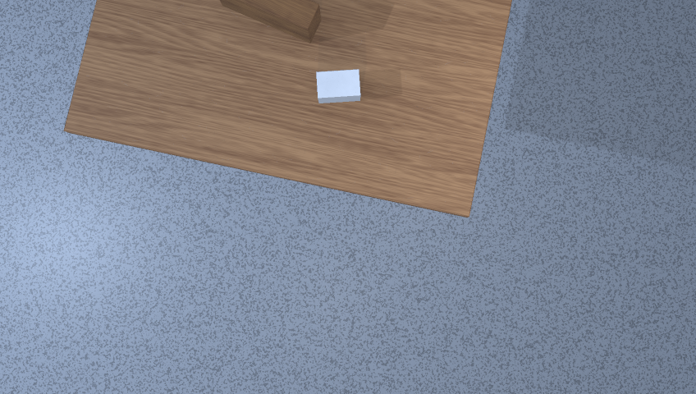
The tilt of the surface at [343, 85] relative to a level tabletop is 0°.
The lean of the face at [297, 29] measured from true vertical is 0°.
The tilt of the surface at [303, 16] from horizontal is 0°.
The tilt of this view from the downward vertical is 4°.
